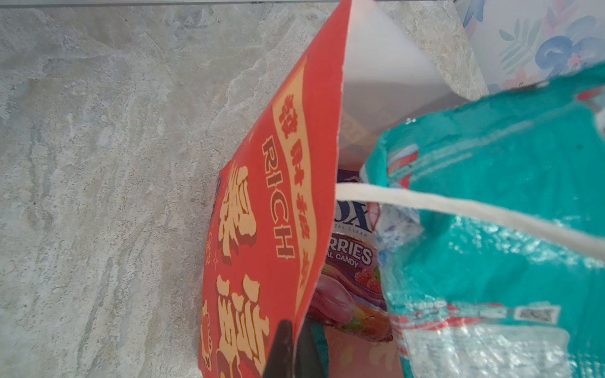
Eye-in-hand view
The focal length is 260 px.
The z-distance from the camera to the point at [45, 281] is 23.9 cm.
Along the camera's viewing axis, the point at [308, 123] is 8.5 cm out.
The z-distance from the camera to the point at [1, 242] is 23.0 cm.
Comparing the point at [536, 117] and the point at [35, 132], the more distant object is the point at [35, 132].
In this photo, of the point at [18, 321] and the point at [392, 199], the more distant one is the point at [18, 321].
Straight-line distance, the point at [45, 281] to the point at [18, 321]: 3.4 cm.
